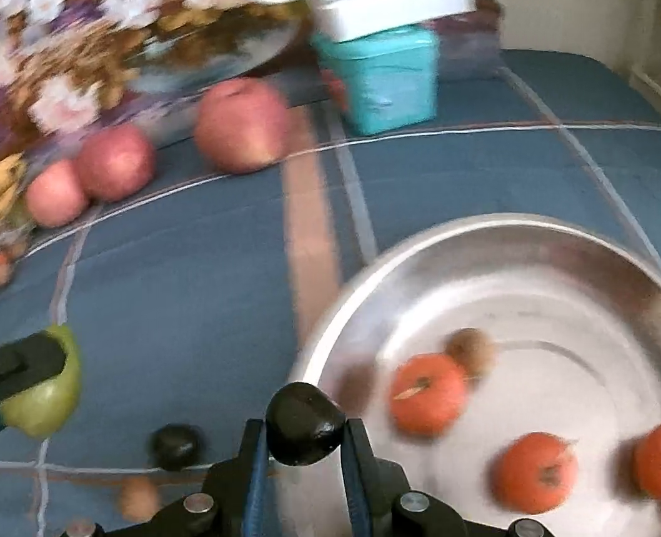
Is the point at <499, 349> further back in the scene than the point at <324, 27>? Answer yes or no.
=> no
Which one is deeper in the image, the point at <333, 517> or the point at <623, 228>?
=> point at <623, 228>
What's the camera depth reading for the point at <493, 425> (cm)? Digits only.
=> 16.4
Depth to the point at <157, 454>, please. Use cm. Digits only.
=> 16.1
